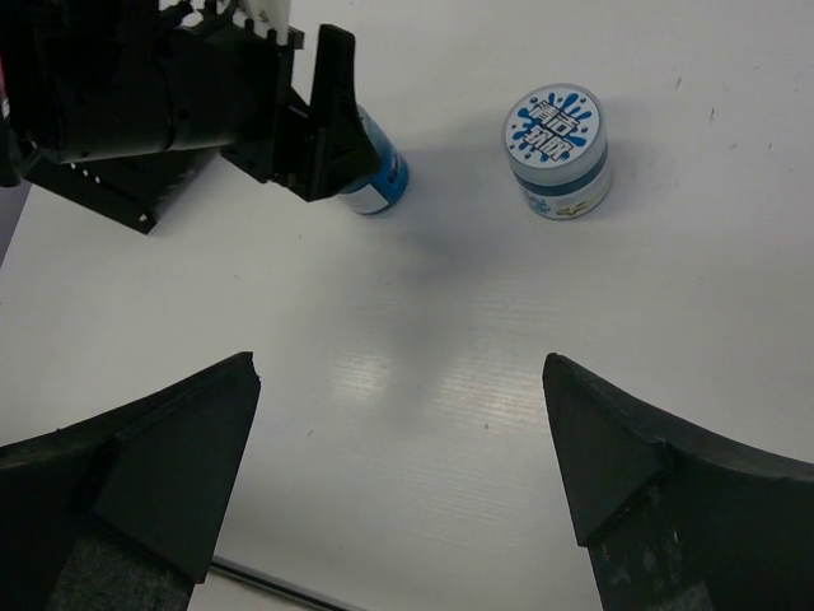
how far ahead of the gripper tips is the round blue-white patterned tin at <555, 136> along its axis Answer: 195 mm
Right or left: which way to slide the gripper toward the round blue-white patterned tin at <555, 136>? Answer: right
